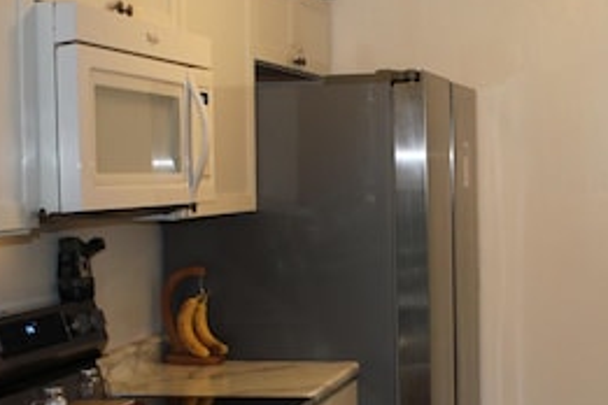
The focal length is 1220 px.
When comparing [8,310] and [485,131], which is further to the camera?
[485,131]

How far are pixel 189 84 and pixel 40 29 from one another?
58cm

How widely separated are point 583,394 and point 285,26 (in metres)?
1.73

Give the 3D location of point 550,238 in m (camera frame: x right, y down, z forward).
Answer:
(0.91, 0.13, 4.44)

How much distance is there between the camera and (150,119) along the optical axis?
2.84 m

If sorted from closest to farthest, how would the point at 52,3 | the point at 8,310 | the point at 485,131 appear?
the point at 52,3 < the point at 8,310 < the point at 485,131

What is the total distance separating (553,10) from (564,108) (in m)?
0.36

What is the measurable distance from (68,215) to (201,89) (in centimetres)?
64

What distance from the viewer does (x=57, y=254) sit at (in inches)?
128

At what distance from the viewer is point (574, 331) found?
4.42 meters

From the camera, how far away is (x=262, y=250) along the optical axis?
377 cm

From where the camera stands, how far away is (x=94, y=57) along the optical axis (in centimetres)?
254

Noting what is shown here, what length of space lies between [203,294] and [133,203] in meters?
1.08

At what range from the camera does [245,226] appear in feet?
12.4

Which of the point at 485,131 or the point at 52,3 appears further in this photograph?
the point at 485,131

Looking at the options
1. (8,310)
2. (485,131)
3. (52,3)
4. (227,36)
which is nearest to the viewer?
(52,3)

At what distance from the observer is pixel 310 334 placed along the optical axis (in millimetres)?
3740

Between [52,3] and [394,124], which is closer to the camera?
[52,3]

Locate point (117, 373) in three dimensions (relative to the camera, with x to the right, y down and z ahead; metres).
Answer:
(-0.53, 0.49, 3.51)

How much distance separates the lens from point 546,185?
14.6ft

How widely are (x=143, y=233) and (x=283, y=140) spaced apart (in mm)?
519

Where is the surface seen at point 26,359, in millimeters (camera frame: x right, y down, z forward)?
(-658, 376, 2931)

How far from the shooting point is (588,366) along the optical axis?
441 centimetres
